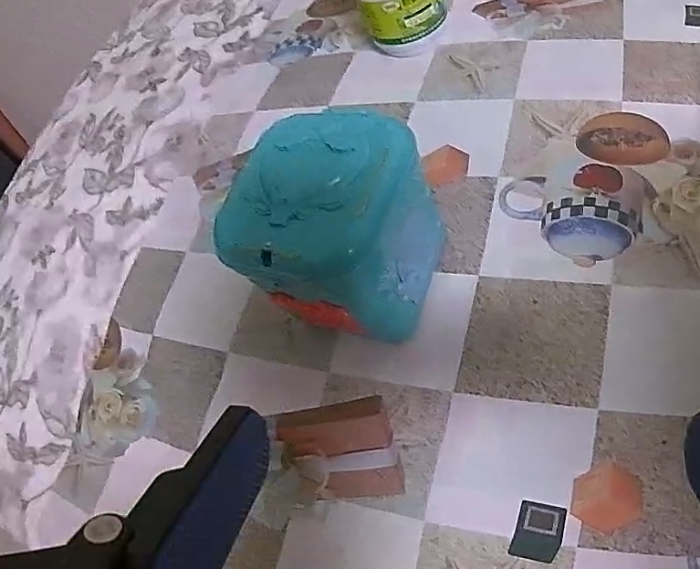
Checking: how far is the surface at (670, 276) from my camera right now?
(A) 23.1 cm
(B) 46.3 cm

(A) 23.1 cm

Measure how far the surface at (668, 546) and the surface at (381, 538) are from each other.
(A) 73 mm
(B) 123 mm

(B) 123 mm

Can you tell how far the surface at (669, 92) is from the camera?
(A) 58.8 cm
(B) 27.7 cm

(B) 27.7 cm

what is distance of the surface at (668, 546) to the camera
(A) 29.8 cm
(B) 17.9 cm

(B) 17.9 cm

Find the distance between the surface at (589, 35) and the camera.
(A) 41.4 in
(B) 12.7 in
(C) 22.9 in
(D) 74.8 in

(B) 12.7 in

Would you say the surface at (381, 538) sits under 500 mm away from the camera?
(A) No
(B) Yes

(B) Yes

